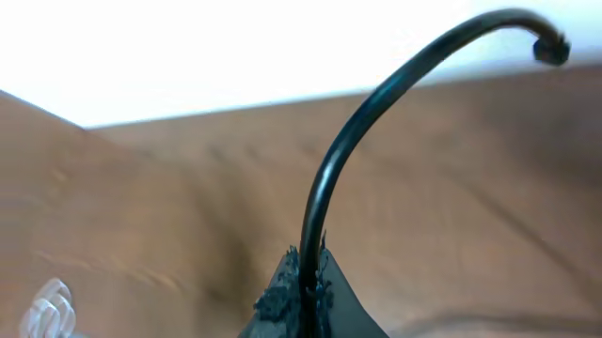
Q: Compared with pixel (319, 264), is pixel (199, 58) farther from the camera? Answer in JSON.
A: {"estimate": true}
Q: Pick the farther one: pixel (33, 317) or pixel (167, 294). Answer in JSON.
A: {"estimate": "pixel (33, 317)"}
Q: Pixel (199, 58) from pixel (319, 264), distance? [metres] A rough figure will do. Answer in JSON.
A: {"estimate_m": 0.47}
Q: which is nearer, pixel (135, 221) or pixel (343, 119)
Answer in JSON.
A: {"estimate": "pixel (343, 119)"}
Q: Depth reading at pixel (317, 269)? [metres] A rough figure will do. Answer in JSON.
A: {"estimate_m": 0.08}
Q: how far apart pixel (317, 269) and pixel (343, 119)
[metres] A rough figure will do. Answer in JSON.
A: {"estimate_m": 0.43}
